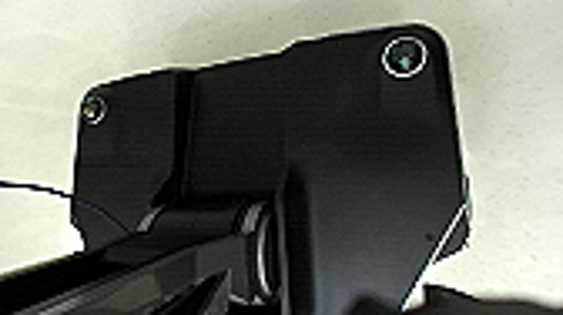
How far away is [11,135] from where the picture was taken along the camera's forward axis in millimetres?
1040

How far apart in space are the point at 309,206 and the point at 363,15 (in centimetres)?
52.0

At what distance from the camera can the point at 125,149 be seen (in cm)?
53.8

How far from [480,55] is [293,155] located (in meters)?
0.48

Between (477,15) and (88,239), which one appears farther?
(477,15)

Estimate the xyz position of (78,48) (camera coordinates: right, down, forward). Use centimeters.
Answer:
(-64.3, -34.4, 95.9)

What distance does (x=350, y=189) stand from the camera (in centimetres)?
40.2

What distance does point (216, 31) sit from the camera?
2.679 feet

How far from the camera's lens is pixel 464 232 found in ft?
1.24

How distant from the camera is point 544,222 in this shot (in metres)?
0.57

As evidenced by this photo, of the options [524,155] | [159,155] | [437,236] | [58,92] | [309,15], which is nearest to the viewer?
[437,236]

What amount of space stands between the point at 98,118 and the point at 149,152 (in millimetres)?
134

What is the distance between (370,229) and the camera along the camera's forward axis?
38.9 cm

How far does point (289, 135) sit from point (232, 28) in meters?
0.51

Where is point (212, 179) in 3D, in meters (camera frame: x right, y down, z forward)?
(-0.114, 0.038, 0.504)

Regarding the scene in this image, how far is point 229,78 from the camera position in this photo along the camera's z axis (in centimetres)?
54.1

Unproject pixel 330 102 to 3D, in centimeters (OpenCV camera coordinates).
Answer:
(6.9, -7.7, 42.5)

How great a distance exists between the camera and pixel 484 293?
1.947ft

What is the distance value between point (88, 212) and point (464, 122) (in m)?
0.75

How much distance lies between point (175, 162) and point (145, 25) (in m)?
0.59

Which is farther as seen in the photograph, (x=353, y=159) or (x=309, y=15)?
(x=309, y=15)

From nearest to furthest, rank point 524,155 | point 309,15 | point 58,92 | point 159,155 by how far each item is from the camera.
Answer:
1. point 159,155
2. point 524,155
3. point 309,15
4. point 58,92

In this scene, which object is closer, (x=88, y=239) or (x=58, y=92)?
(x=88, y=239)
